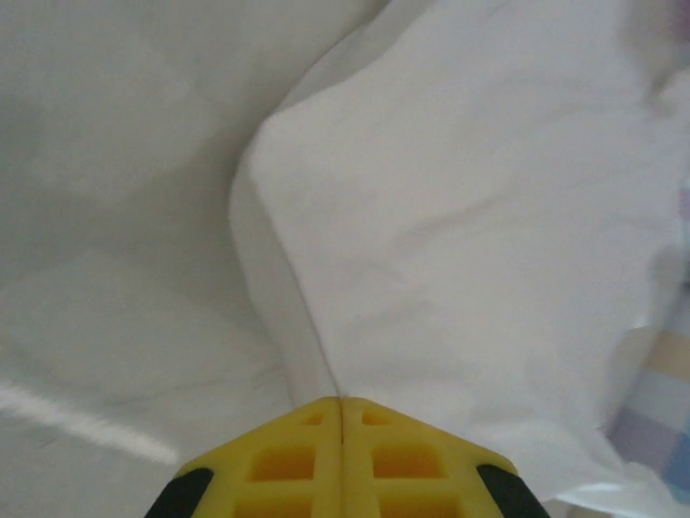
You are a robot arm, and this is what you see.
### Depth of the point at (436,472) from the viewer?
Roughly 6.7 cm

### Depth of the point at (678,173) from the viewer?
Roughly 60.1 cm

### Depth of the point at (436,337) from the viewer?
Roughly 31.1 cm

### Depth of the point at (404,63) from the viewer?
Roughly 24.6 cm

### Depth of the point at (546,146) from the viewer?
Roughly 35.5 cm

